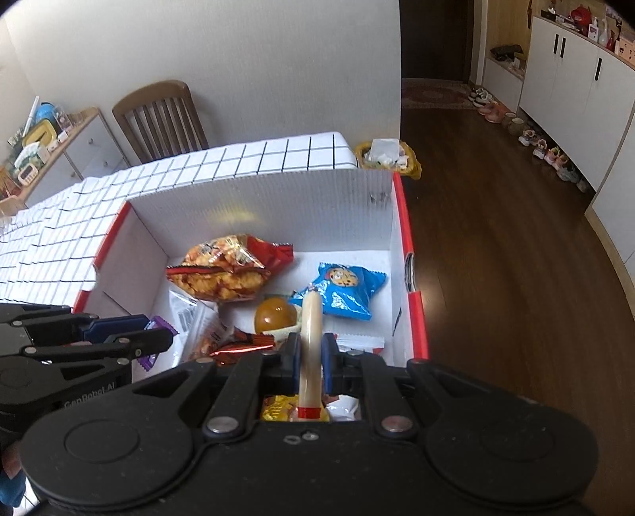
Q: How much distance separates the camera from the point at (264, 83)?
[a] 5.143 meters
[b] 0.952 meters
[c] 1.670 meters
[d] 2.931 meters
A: [b]
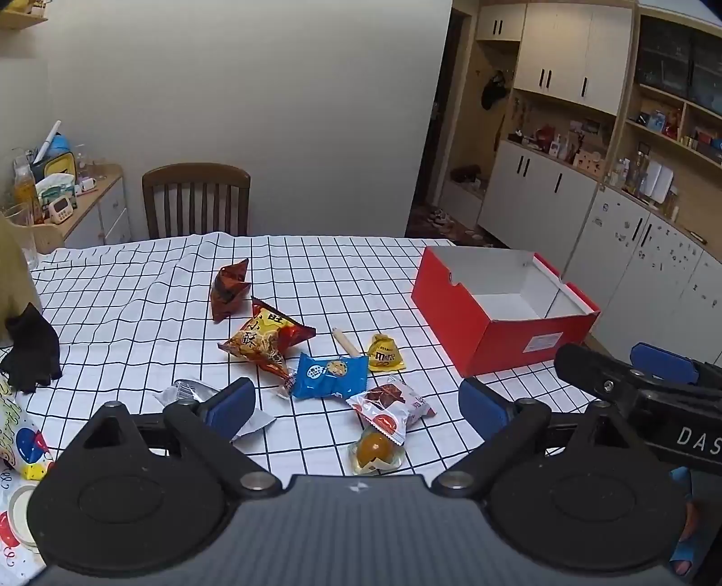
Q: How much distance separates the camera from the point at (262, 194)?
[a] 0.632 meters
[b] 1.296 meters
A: [b]
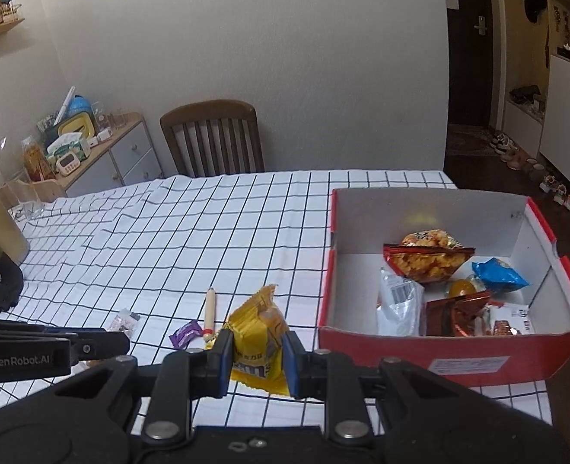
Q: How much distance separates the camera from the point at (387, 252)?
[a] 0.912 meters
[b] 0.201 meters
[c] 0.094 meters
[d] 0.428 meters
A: [d]
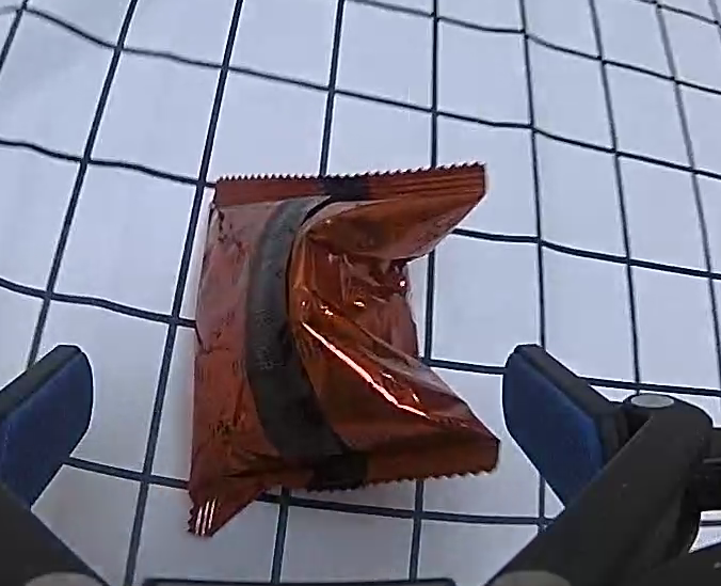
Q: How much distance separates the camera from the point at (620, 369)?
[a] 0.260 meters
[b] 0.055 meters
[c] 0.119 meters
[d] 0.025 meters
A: [a]
